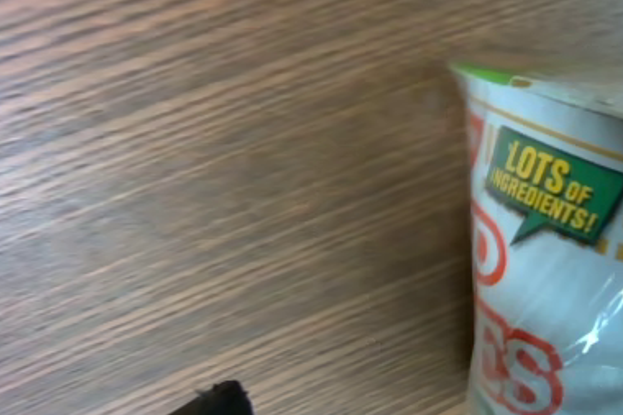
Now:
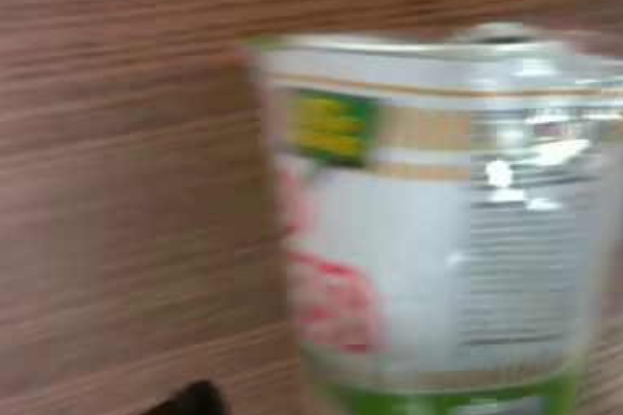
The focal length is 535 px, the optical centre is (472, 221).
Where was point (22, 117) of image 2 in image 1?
[92, 98]
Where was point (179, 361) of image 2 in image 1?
[304, 341]
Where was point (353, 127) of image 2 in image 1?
moved
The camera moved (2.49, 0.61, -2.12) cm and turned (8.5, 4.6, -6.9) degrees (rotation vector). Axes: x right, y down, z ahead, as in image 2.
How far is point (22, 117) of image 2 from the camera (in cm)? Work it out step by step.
In image 1: (92, 98)
Lens distortion: too large to triangulate
Estimated depth: about 14.0 cm
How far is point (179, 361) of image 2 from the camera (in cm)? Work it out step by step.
In image 1: (304, 341)
Lens distortion: small
With the camera's turn undone = (304, 341) rotated by (-8.5, -4.6, 6.9) degrees = (227, 407)
Parallax in x = 227 - 179 = 48 px
Pixels from centre = 227 - 472 = -245 px
Depth = (focal length * move right - pixels from centre * move ahead) / parallax = (535 * 2.49 - (-245) * (-2.12)) / 48 = (1332.15 - 519.4) / 48 = 812.75 / 48 = 16.9 cm
